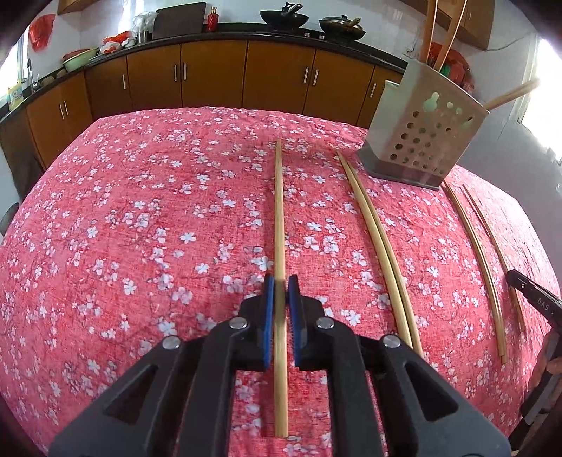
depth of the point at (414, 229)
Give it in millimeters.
It's roughly 187 millimeters from the lens.
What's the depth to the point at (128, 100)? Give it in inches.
Roughly 37.9 inches from the viewpoint.
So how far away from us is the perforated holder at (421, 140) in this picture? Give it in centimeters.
About 18.8 centimeters from the camera.
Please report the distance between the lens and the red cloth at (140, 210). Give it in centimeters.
Close to 15.2 centimeters.
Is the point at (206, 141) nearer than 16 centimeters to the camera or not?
no
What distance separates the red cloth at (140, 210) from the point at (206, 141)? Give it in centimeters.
roughly 11.8 centimeters
